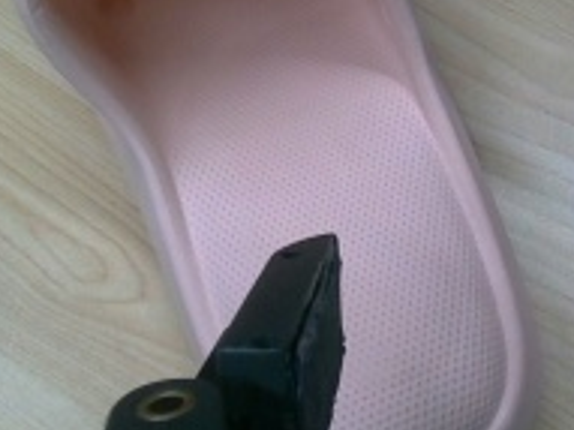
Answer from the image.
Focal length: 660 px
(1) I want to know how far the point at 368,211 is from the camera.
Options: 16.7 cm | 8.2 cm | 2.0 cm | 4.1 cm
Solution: 16.7 cm
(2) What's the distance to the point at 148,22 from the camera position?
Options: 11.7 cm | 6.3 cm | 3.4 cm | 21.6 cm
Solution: 21.6 cm
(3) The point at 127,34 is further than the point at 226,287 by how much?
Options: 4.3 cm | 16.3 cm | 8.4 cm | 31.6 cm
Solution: 4.3 cm
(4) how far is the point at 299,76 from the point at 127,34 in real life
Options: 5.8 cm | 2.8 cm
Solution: 5.8 cm
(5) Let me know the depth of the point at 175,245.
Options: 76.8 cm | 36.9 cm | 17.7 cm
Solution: 17.7 cm
